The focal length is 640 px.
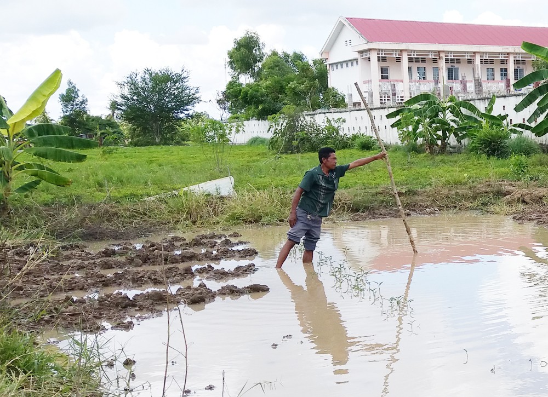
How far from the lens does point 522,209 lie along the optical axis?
1085cm

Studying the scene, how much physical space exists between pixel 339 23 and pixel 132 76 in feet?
47.7

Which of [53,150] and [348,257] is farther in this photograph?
[53,150]

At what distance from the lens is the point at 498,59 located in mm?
33719

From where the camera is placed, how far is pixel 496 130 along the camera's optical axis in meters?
16.3

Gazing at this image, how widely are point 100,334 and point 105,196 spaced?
25.5 ft

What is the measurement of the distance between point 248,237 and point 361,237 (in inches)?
73.8

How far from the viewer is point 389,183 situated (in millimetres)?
13102

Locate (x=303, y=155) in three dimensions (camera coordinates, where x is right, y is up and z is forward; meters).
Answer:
(0.96, 1.39, 20.73)

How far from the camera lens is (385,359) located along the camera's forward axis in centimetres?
472

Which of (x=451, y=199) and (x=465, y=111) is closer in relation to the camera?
(x=451, y=199)

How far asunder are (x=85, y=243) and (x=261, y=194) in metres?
3.20

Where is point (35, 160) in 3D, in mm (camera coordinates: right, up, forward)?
(-7307, 1177, 19500)

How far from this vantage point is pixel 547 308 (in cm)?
566

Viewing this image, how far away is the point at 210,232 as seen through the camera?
35.5ft

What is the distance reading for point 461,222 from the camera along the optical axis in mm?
10586

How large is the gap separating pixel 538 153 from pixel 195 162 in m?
9.81

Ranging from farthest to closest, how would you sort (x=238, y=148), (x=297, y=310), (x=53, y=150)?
(x=238, y=148) → (x=53, y=150) → (x=297, y=310)

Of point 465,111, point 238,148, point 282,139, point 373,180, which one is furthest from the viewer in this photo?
point 238,148

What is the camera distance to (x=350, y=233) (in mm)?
10281

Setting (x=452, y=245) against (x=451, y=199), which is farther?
(x=451, y=199)

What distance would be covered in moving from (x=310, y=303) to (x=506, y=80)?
3057cm

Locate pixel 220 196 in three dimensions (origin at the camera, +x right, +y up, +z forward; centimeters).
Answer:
(-102, 4, 1211)
